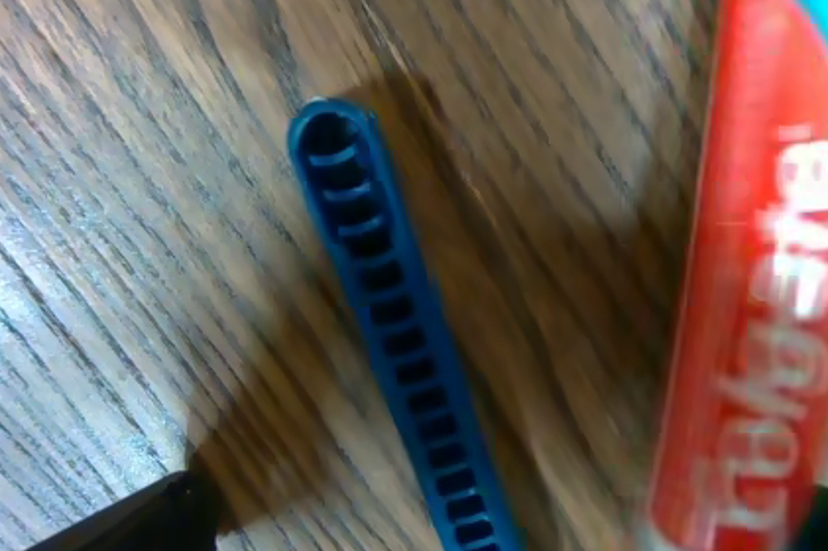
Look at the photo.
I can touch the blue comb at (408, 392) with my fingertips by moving 0.4 inches left, 0.9 inches up and 0.1 inches back.
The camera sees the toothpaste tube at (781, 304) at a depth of 3.0 inches.
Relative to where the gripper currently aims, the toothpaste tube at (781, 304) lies 1.4 inches right and 1.4 inches up.
